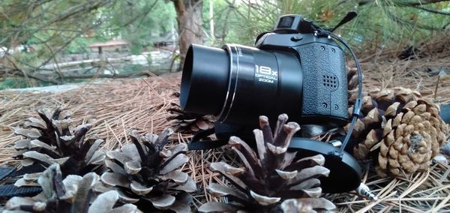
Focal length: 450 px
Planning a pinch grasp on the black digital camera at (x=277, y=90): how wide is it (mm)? 99 mm
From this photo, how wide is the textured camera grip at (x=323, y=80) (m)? 0.033 m
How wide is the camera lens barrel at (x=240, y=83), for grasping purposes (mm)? 56 mm
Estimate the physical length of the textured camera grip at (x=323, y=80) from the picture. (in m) 0.056 m
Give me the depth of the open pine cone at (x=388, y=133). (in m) 0.331 m
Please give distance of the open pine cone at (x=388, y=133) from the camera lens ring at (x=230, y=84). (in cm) 12.3 cm
